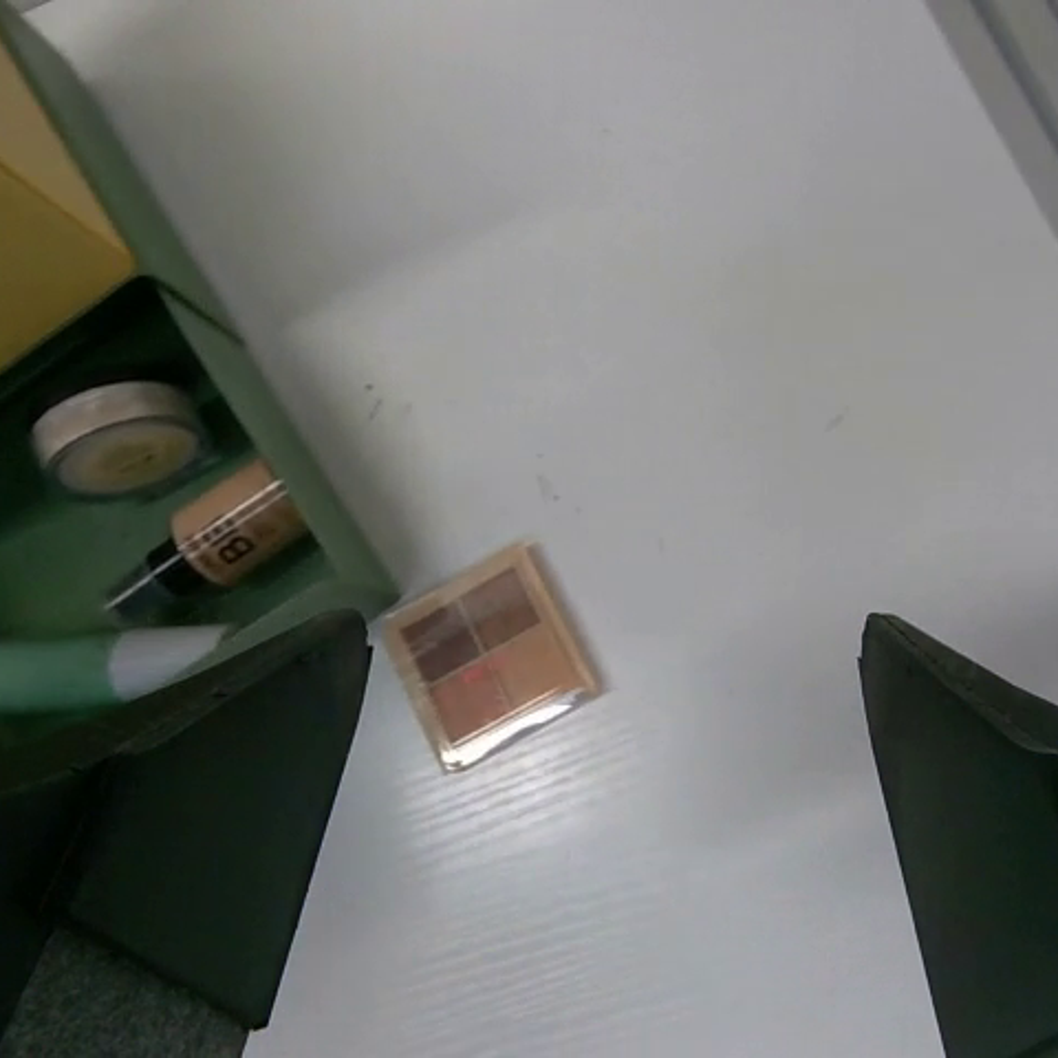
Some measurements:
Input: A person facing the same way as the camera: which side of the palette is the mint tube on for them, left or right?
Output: left
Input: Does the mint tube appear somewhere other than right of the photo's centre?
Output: yes
